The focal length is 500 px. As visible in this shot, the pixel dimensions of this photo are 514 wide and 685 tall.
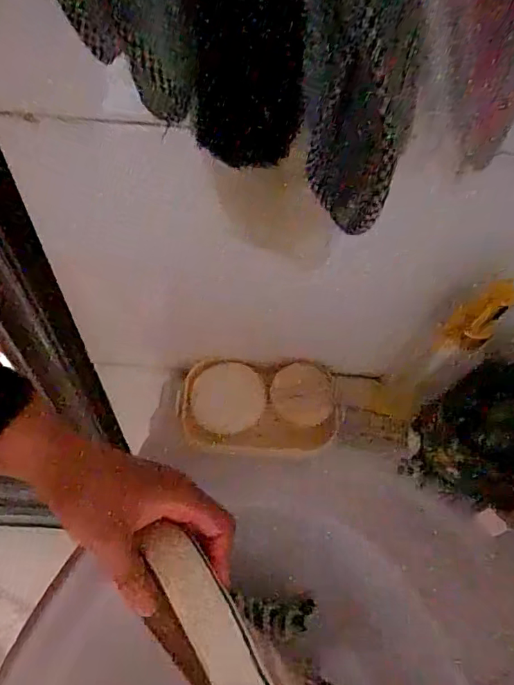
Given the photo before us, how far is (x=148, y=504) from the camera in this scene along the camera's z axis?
1.022 ft

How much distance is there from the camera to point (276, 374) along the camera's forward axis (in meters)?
0.425

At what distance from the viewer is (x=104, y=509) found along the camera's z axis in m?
0.301

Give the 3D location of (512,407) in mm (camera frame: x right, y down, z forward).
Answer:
(184, 46, 360)

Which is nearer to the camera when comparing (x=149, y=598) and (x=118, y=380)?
(x=149, y=598)

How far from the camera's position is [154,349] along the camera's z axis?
467mm

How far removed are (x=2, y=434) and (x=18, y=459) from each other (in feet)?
0.057

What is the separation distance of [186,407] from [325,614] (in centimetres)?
19.4

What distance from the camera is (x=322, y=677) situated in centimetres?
37.3

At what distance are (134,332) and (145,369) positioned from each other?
38mm

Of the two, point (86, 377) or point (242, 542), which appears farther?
point (86, 377)

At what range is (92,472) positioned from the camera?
0.306m

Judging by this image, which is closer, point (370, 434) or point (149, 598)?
point (149, 598)

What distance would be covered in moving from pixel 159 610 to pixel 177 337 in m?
0.232

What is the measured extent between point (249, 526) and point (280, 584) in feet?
0.163

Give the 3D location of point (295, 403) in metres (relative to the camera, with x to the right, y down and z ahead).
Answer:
(0.032, 0.051, 0.422)

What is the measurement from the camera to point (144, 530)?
307 mm

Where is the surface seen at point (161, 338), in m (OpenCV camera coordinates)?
(-0.088, -0.004, 0.462)

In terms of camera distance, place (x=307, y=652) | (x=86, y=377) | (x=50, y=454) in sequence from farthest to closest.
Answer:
(x=86, y=377), (x=307, y=652), (x=50, y=454)

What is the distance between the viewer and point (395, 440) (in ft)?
1.364

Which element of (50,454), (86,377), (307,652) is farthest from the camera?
(86,377)

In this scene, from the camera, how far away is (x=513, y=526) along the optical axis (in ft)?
1.219

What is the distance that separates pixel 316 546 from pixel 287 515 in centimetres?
3.3
